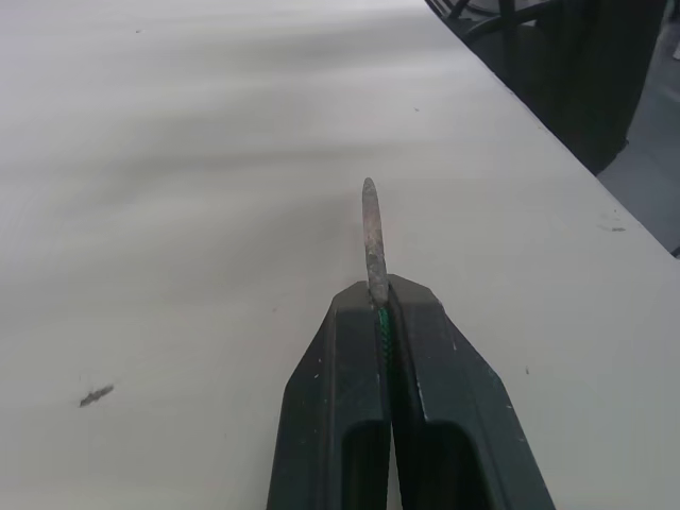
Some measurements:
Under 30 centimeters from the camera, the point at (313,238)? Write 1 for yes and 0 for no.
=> 1
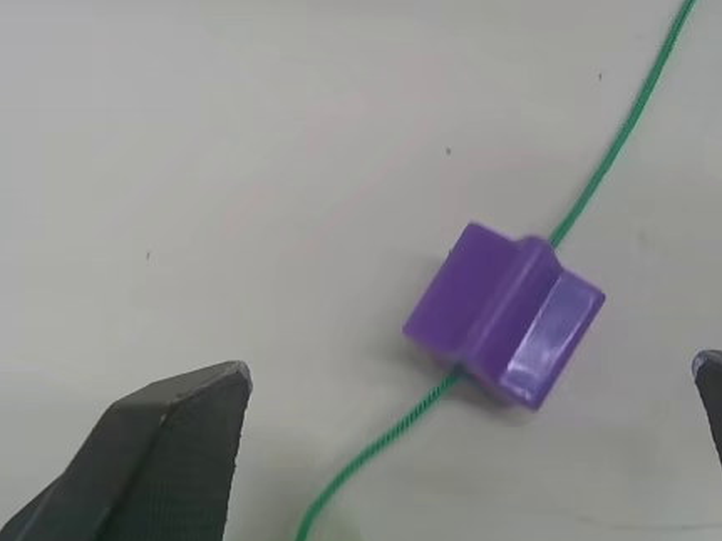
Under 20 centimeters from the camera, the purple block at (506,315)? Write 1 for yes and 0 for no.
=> 1
